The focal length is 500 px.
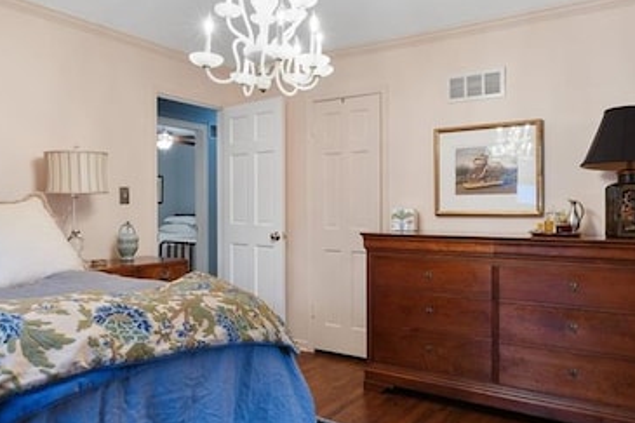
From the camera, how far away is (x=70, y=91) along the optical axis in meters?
3.38

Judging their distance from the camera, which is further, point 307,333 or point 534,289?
point 307,333

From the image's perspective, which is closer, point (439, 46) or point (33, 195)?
point (33, 195)

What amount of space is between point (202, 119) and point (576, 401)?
3.99m

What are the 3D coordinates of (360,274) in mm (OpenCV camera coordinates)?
(346, 497, 3965)

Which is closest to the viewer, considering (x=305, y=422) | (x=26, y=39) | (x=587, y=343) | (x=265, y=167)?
(x=305, y=422)

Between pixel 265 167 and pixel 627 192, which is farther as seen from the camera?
pixel 265 167

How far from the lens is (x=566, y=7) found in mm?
3113

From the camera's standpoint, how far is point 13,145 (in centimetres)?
309

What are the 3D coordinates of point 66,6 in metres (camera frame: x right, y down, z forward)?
(-1.58, -1.29, 3.17)

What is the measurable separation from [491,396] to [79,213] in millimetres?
2901

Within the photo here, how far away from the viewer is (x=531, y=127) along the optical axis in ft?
10.7

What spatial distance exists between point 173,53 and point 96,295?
2.99 m

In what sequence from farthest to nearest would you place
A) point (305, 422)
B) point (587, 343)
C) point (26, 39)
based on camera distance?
point (26, 39)
point (587, 343)
point (305, 422)

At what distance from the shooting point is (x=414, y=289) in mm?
3173

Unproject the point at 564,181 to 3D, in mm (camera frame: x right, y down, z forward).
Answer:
(1564, -187, 3154)

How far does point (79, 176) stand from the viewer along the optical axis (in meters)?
3.09

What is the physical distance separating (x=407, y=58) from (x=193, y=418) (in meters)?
3.06

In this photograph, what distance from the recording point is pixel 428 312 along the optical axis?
10.2 ft

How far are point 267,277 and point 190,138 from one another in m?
3.63

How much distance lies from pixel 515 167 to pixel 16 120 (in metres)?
3.20

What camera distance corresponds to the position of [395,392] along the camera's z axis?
3269mm

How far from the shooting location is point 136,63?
3.80m
